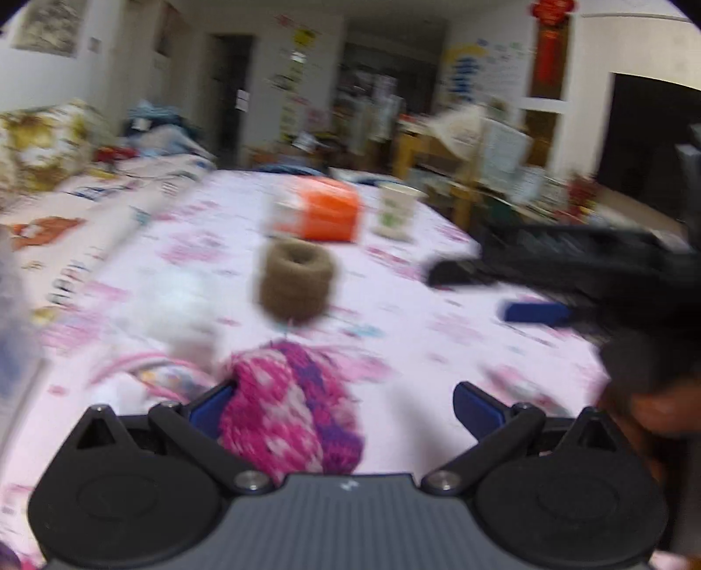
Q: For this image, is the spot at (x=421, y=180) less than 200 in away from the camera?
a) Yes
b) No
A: a
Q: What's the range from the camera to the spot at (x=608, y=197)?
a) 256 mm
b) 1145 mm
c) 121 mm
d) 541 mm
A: b
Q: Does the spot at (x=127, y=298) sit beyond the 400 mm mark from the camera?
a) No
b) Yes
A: a
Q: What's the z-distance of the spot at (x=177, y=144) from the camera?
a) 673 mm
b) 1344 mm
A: b
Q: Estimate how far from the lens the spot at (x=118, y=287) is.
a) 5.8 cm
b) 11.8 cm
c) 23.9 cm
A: c
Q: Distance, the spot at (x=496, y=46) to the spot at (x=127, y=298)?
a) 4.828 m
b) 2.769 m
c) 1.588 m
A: b
